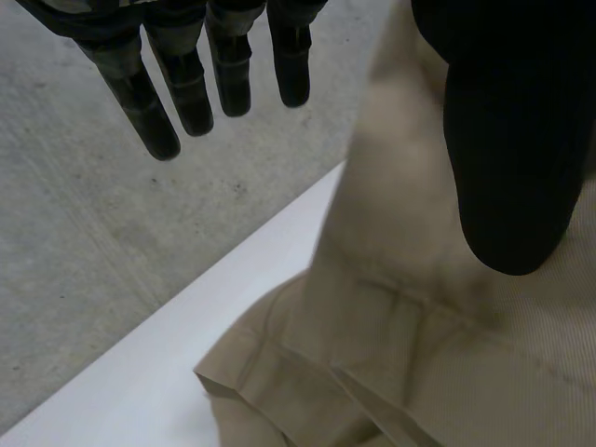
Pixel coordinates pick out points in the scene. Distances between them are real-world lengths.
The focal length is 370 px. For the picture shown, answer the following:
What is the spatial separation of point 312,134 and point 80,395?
0.552m

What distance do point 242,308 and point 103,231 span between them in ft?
0.821

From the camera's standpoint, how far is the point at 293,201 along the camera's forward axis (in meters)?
0.658

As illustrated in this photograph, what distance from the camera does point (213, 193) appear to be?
57.5 centimetres

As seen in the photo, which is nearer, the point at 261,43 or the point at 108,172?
the point at 108,172

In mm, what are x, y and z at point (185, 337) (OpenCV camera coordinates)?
(-111, 109, 358)

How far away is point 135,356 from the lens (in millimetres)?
387

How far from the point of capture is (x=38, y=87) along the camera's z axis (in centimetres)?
44.7

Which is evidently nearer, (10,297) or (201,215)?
(10,297)

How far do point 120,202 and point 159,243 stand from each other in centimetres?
7.6

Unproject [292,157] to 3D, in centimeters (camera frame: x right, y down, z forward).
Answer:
(-1.1, -12.8, 67.9)

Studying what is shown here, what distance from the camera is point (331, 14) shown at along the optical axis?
0.782 meters

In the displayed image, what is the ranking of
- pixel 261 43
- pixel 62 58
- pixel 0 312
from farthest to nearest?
pixel 261 43
pixel 62 58
pixel 0 312

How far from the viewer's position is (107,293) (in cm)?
47.1

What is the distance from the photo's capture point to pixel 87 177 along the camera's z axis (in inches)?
18.48

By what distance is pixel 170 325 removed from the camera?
1.362 ft

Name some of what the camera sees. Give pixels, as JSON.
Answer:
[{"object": "fabric", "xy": [420, 354]}]

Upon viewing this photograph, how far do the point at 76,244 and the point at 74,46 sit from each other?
0.261 m
